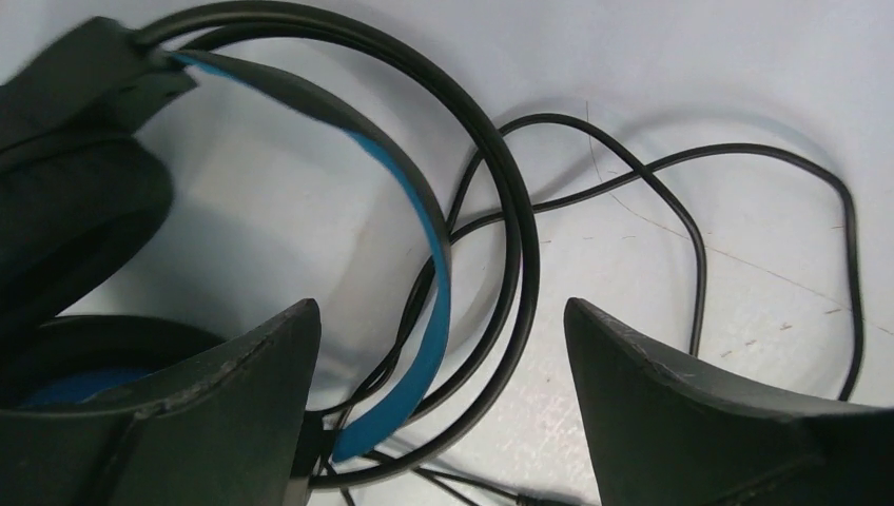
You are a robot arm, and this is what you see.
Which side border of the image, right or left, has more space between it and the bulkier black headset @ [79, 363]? right
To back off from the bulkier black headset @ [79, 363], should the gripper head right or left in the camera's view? right
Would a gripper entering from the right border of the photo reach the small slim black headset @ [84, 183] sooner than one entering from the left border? no
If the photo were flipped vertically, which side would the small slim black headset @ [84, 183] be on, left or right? left
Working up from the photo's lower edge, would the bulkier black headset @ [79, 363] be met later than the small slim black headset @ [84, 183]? no
